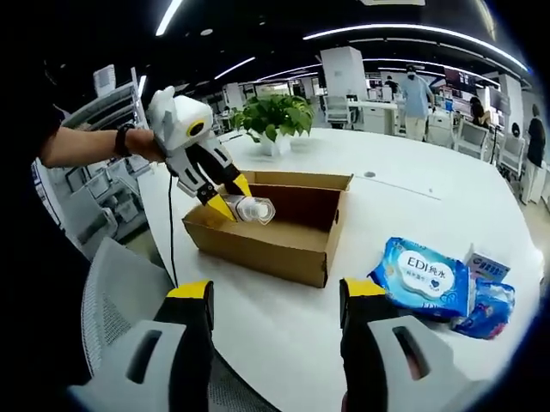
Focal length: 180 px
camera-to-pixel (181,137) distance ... 18.8 cm
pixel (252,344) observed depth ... 19.8 cm
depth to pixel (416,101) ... 160.4 cm
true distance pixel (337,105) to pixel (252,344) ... 354.8 cm
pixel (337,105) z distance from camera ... 287.2 cm
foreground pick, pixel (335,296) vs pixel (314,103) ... Pixel (335,296)
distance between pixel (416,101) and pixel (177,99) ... 277.7 cm
